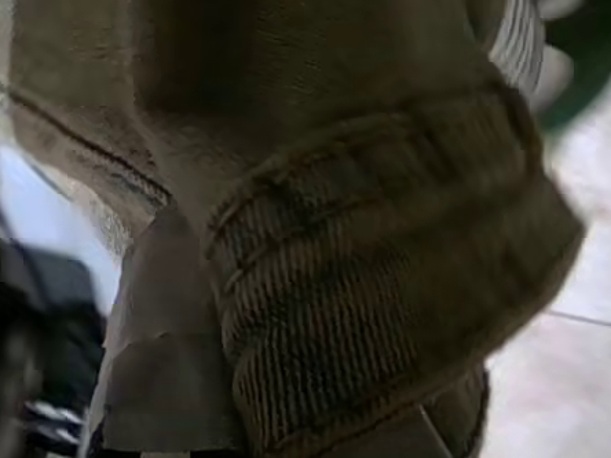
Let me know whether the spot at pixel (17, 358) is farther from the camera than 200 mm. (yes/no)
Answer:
yes
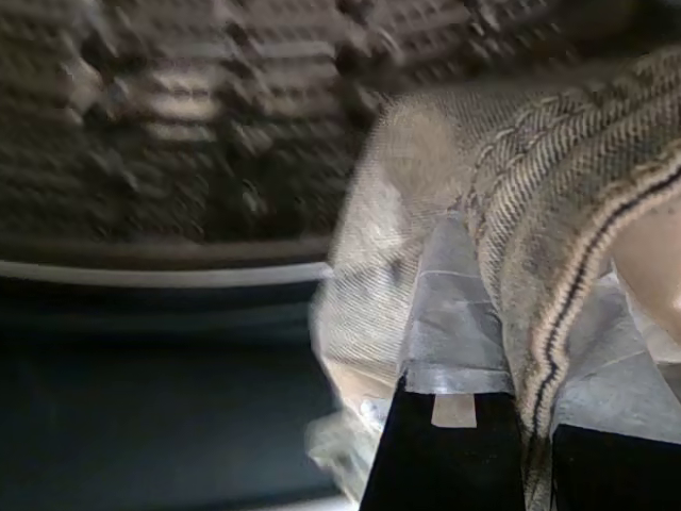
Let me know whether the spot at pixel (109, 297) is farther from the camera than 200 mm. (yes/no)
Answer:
yes
